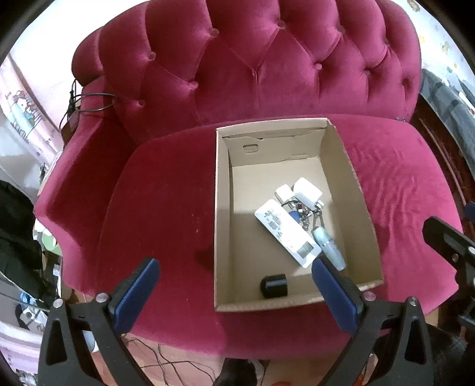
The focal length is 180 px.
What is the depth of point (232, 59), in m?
0.37
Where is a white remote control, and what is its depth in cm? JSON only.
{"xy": [286, 234], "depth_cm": 30.5}
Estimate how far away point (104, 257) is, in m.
0.37
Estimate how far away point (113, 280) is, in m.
0.34
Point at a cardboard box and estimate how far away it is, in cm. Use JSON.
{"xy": [221, 214], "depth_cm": 26.0}
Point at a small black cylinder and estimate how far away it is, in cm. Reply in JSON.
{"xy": [273, 285], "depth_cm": 25.7}
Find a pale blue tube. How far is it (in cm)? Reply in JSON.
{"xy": [329, 248], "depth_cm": 27.6}
